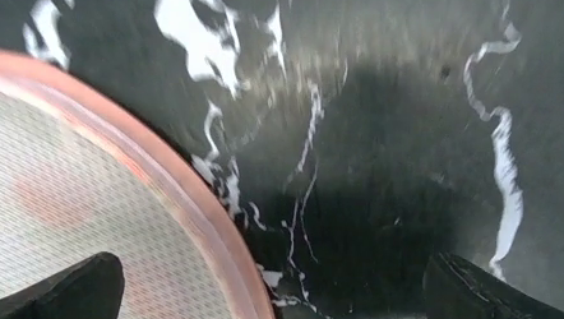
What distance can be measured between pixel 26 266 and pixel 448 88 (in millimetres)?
156

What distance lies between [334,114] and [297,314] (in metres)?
0.069

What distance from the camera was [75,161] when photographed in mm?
188

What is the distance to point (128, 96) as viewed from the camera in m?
0.185

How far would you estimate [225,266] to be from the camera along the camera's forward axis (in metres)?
0.180

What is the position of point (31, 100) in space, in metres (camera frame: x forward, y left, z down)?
(0.186, 0.082, -0.019)

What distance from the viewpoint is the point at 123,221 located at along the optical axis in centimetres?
18.8

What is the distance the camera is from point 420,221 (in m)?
0.176

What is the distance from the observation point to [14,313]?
0.095m

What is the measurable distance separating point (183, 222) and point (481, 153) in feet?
0.323

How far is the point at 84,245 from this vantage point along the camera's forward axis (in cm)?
19.1

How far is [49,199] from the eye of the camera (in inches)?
7.53

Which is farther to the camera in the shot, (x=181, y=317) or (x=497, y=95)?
(x=181, y=317)

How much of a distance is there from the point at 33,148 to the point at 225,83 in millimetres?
69

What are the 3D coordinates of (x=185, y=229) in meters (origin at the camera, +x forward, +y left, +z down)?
(0.184, 0.032, 0.023)

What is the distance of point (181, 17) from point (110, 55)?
0.027m

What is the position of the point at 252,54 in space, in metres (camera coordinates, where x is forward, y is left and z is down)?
(0.178, 0.009, -0.033)

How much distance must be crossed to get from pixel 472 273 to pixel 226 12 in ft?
0.358

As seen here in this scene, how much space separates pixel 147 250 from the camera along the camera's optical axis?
18.8cm
